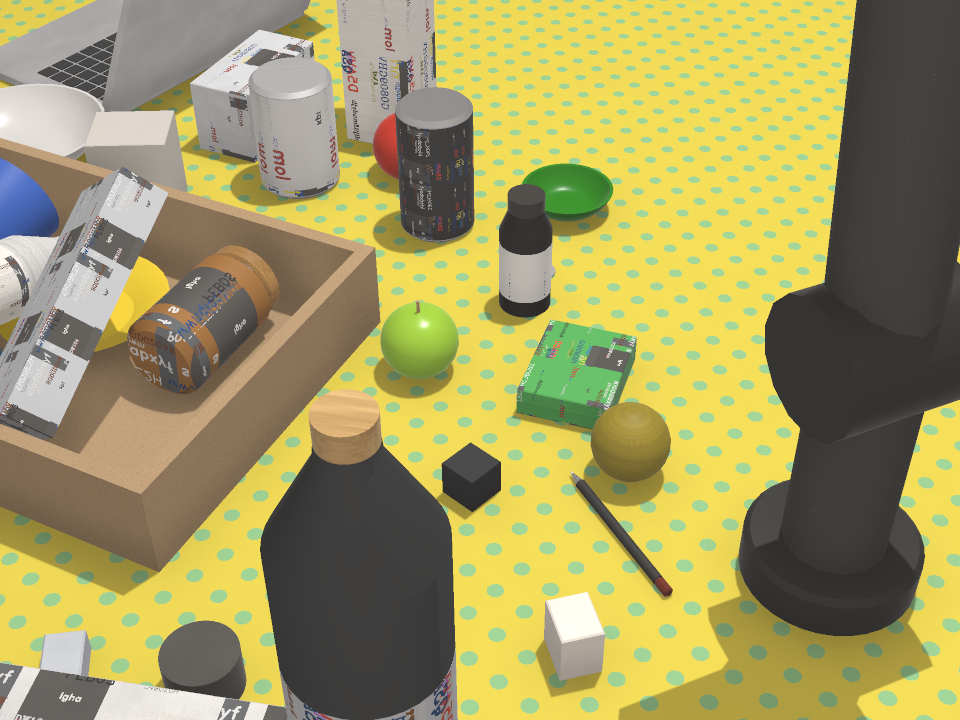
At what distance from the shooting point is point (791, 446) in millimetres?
1004

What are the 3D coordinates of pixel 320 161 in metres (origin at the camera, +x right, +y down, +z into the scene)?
(-0.145, -0.181, 1.240)

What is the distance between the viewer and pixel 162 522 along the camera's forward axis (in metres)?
0.901

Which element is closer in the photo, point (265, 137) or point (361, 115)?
point (265, 137)

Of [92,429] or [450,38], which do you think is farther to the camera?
[450,38]

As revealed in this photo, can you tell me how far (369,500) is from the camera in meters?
0.583

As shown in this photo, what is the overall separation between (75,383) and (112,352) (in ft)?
0.482

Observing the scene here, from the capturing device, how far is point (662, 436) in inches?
37.34

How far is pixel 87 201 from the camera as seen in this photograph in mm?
1017

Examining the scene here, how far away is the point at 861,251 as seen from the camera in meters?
0.723

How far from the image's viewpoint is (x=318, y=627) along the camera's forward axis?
601mm

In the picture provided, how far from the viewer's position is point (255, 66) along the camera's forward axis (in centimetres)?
130.6

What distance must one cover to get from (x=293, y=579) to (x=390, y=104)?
2.552ft

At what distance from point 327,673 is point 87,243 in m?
0.454

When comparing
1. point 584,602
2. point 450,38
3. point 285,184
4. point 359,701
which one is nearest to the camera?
point 359,701

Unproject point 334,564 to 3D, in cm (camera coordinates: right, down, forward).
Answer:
(-6.3, 8.8, 58.7)

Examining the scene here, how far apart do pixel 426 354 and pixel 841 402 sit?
0.369 metres
